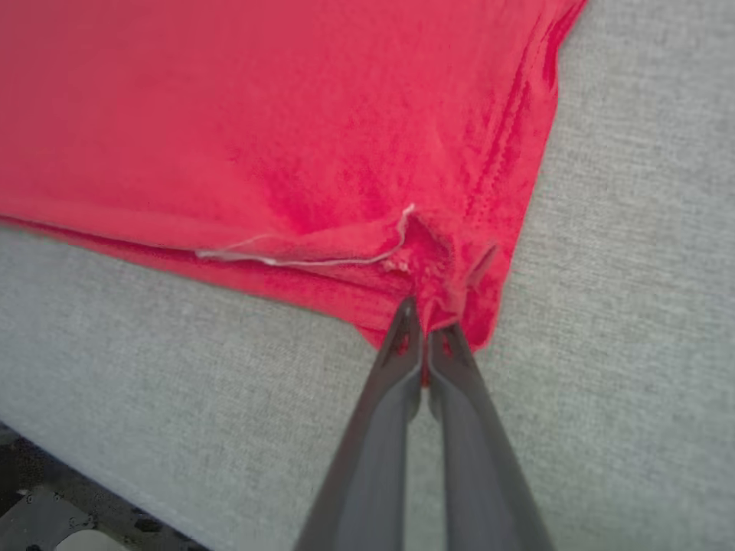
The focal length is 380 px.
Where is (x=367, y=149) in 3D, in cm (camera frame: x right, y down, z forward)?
(0.0, -4.3, 12.9)

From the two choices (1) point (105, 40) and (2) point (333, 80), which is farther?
(1) point (105, 40)

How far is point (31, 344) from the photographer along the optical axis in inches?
6.27

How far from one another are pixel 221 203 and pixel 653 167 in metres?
0.14

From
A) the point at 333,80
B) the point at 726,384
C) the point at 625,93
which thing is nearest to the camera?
the point at 726,384

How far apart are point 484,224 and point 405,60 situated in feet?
0.22

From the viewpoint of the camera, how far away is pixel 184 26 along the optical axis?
6.34 inches

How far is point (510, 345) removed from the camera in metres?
0.11

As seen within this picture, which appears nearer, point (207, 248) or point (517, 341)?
point (517, 341)

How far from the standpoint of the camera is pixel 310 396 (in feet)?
0.40

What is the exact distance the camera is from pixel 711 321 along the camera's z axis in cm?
9.4

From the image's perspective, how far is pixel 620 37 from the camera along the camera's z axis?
0.12 m

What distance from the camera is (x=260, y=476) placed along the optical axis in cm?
12.3

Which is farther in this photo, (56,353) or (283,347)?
(56,353)

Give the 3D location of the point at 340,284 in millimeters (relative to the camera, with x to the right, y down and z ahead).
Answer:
(-8, 3, 121)

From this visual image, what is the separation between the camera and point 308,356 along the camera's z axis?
0.12m

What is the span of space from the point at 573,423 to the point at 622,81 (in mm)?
110

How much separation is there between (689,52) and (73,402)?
25.0 cm

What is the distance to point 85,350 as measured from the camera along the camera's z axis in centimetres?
15.1

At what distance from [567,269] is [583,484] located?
60mm

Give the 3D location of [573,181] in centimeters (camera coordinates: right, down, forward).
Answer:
(6.4, -2.9, 11.1)

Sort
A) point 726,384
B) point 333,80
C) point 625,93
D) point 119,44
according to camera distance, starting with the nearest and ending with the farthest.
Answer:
point 726,384 → point 625,93 → point 333,80 → point 119,44

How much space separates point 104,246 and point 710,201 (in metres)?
0.21
